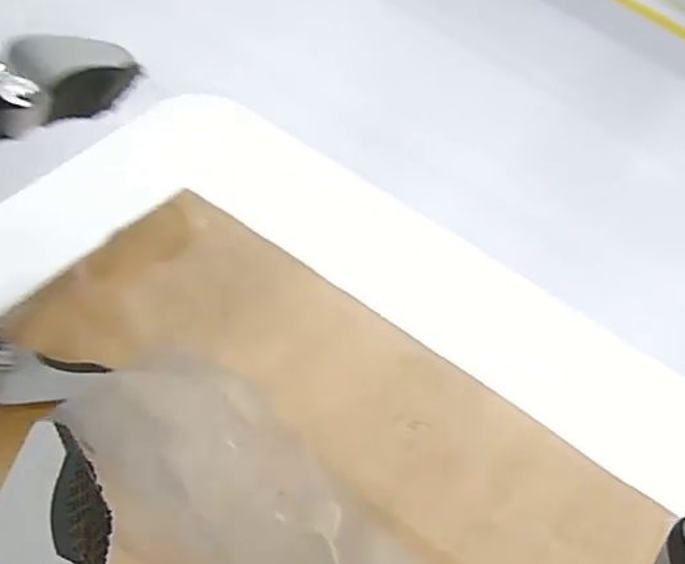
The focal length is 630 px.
Looking at this photo, what's the depth of point column 408, row 311?

0.506 m

I need to know which is nearer the camera, point column 498, row 73 or point column 612, row 289.

point column 612, row 289

How far into the scene is point column 511, row 434, counting from the camera?

0.267 m

Estimate depth: point column 429, row 481.

0.249 m

distance point column 429, row 481 and point column 612, row 289

1.400 m

Is the gap between the camera and point column 617, row 63 smaller than 0.92 m?

no

